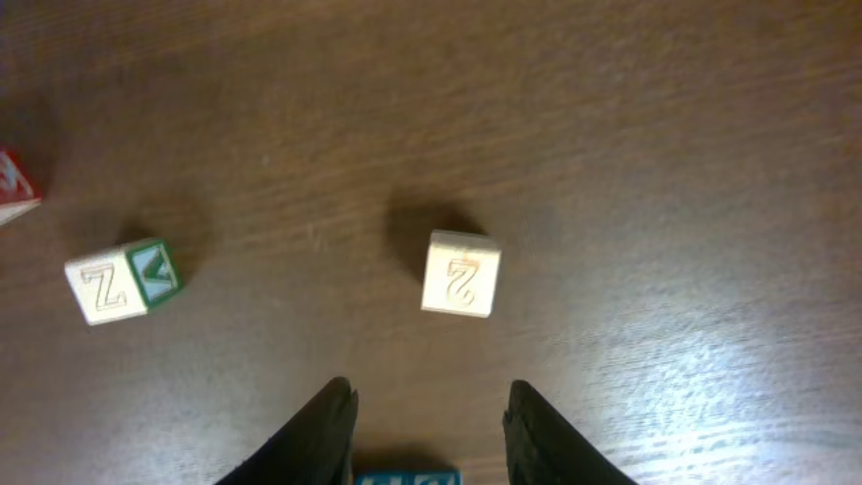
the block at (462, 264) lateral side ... right
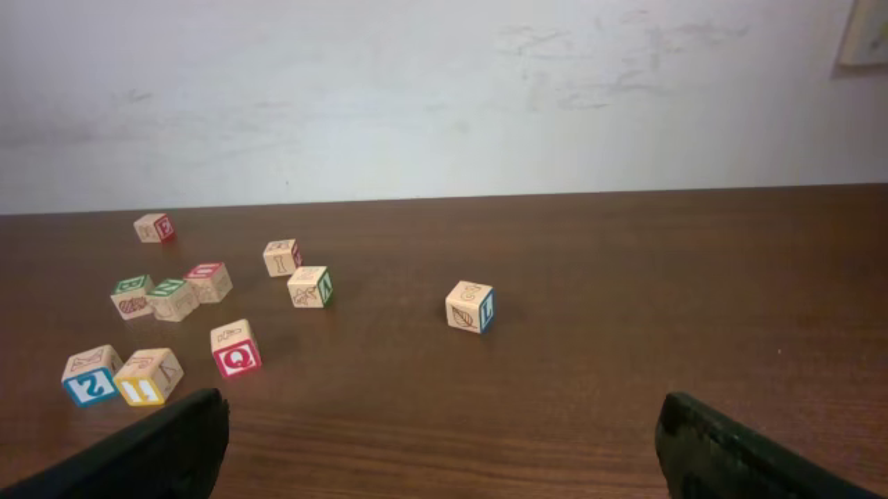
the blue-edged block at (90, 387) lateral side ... left
